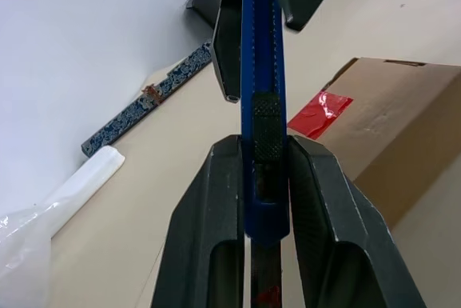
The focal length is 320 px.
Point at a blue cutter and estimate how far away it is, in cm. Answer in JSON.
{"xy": [262, 85], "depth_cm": 10.3}
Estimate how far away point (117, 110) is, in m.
0.764
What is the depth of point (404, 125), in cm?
16.9
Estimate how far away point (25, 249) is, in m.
0.388
